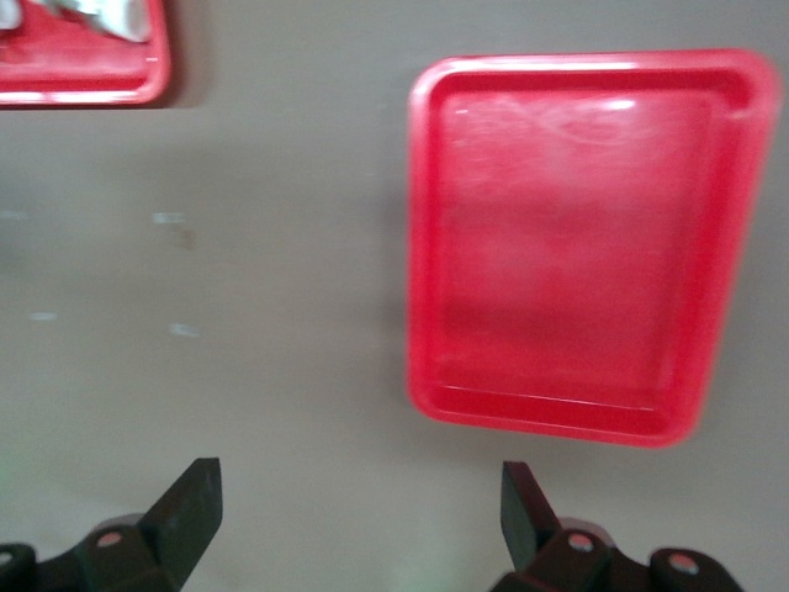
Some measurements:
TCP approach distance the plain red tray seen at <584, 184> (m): 0.256
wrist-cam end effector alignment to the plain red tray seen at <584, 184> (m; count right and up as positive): (0.173, 0.128)
